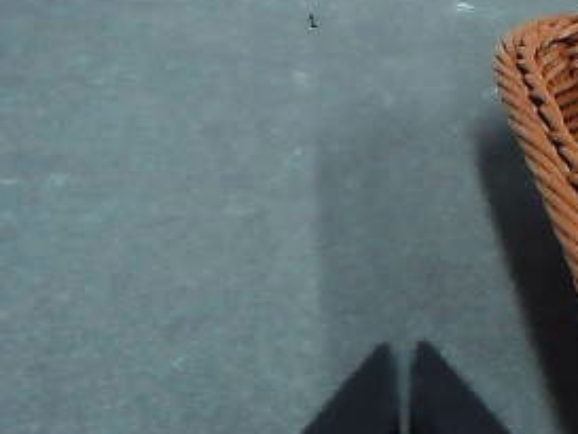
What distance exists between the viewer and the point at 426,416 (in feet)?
0.346

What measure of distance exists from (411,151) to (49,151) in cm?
14.2

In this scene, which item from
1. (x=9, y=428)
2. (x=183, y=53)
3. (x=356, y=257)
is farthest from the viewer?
(x=183, y=53)

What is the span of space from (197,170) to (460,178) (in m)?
0.101

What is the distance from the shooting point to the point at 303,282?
32.2 cm

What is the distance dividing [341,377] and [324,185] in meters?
0.098

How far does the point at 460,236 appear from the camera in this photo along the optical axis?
1.106ft

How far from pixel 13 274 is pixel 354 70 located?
0.178m

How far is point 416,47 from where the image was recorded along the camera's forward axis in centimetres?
45.2

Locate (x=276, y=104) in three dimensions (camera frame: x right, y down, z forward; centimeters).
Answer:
(-0.6, -4.8, 41.4)

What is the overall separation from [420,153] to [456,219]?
45 millimetres

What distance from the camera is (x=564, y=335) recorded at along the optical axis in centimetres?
29.4

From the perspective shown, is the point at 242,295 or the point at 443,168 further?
the point at 443,168

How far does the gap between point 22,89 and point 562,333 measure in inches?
10.18

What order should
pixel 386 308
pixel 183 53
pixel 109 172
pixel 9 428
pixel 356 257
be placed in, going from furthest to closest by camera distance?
pixel 183 53 > pixel 109 172 > pixel 356 257 > pixel 386 308 > pixel 9 428

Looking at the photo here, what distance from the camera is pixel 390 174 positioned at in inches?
14.52

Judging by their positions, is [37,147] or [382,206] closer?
[382,206]

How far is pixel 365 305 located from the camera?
0.312 m

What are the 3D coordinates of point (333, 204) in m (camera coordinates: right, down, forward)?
(0.016, -0.005, 0.355)

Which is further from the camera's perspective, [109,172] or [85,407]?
[109,172]

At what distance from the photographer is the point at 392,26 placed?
1.549 feet

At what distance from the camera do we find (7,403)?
0.290 meters

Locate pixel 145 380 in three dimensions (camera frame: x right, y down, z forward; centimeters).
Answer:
(-4.1, 4.7, 29.3)
